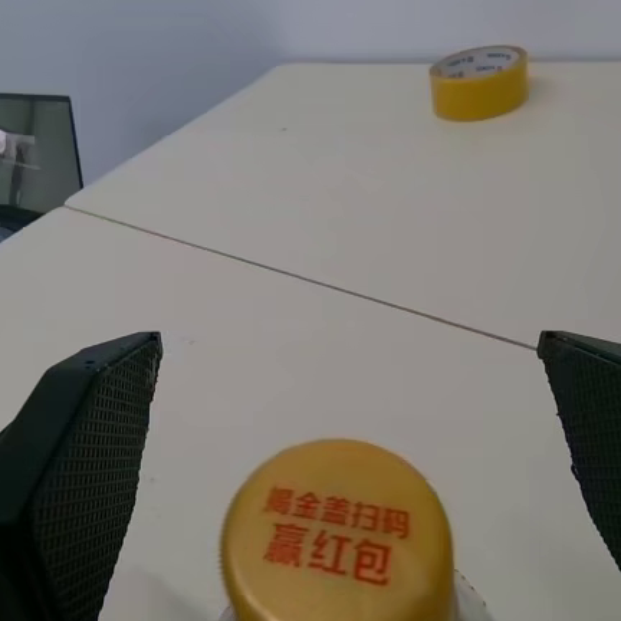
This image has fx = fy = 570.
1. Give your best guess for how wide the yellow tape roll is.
Around 7.6 centimeters, I'd say.
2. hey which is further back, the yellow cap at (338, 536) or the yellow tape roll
My answer is the yellow tape roll.
